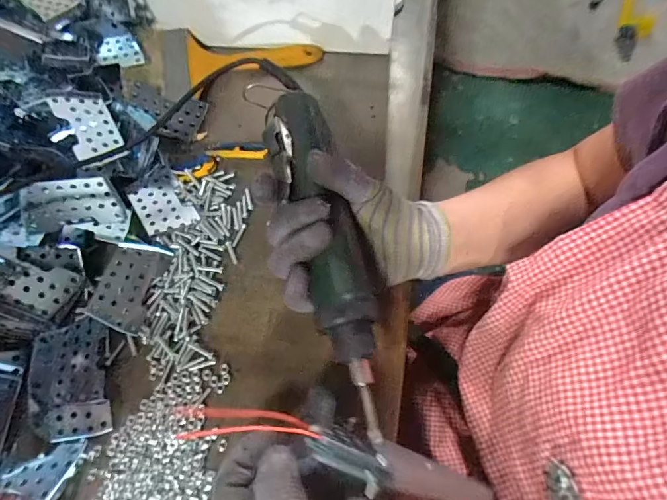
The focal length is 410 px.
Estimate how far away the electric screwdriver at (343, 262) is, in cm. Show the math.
Opposite edges: (283, 93), (381, 441)
Actual span parallel to the image plane ≈ 24.5 cm
Span in pixels = √((381 - 283)² + (441 - 93)²) = 362 px
Distance = focal length × actual span / span in pixels = 410 × 24.5 / 362 = 27.7 cm
